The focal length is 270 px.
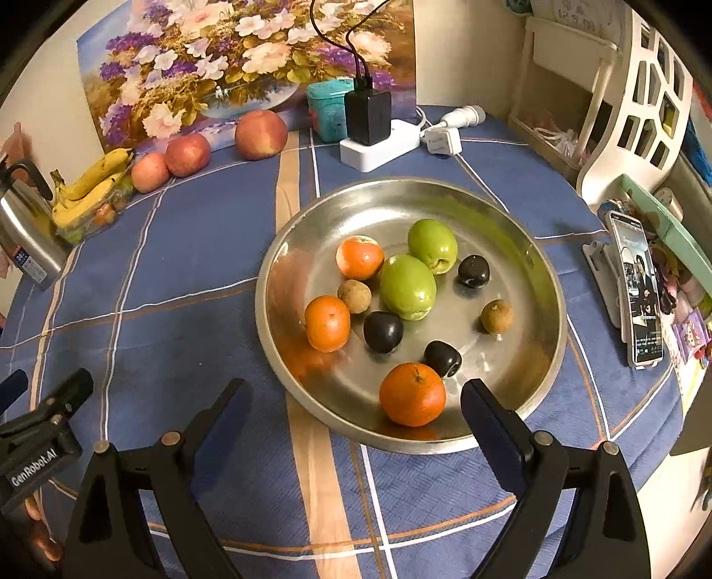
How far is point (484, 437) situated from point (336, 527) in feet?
0.385

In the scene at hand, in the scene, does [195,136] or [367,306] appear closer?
[367,306]

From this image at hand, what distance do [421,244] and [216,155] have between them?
15.19 inches

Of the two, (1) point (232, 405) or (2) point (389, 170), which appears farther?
(2) point (389, 170)

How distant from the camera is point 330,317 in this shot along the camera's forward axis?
0.171m

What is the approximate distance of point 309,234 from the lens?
0.738 ft

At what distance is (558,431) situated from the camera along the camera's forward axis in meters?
0.147

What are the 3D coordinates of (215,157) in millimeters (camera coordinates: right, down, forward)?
(-231, -246, 360)

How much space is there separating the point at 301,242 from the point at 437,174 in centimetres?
19.7

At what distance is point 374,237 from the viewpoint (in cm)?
24.2

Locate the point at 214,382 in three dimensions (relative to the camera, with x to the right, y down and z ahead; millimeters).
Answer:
(-106, 58, 181)

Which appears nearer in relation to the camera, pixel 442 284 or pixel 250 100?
pixel 442 284

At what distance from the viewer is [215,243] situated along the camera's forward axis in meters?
0.250

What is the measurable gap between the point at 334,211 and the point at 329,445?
190mm

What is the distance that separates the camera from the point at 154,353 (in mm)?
193

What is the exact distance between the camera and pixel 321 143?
344mm

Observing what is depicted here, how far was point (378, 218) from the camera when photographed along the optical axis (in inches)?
9.78

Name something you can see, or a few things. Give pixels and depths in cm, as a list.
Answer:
- metal tray (530,250): 19.8 cm
- dark plum (442,357): 16.5 cm
